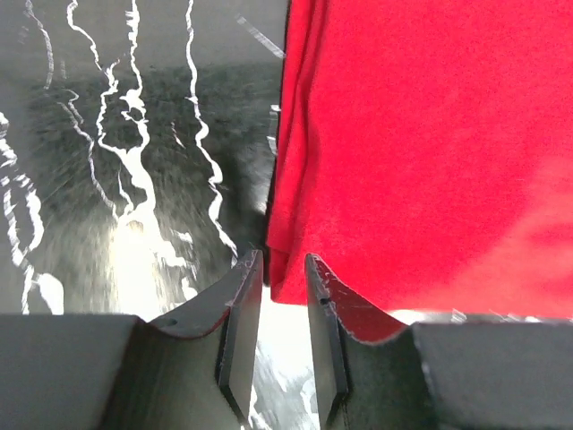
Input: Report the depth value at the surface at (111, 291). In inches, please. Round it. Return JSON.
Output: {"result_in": 7}
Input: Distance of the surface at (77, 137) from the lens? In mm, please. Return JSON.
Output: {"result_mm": 170}
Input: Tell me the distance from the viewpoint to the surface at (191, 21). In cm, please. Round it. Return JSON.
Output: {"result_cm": 17}
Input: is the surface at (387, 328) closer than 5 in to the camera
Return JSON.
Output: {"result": true}
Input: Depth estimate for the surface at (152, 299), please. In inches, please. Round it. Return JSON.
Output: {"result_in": 7}
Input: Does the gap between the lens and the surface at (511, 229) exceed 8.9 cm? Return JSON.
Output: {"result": true}
